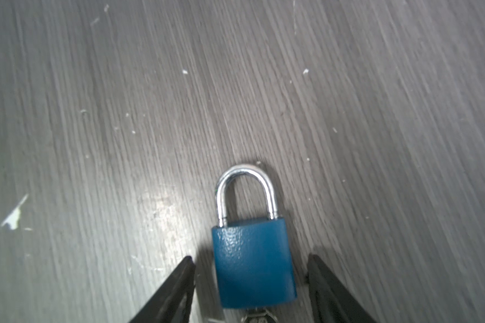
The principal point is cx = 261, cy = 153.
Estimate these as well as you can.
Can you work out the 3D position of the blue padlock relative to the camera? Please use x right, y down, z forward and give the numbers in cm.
(0.1, 4.8, 8.8)
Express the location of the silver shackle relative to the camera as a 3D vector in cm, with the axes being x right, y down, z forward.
(-0.4, 1.6, 10.4)
